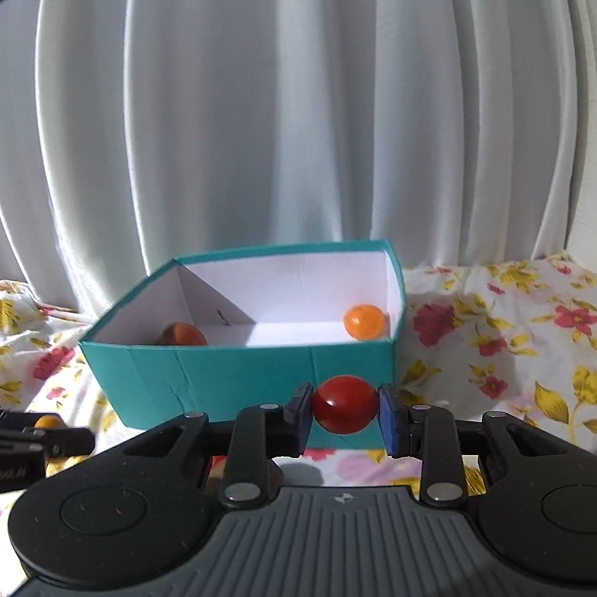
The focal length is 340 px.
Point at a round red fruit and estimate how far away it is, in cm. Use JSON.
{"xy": [345, 404], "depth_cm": 12.2}
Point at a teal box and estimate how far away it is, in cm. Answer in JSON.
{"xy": [229, 372], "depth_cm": 23.5}
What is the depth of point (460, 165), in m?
0.454
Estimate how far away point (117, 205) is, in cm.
41.2
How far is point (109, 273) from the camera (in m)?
0.454
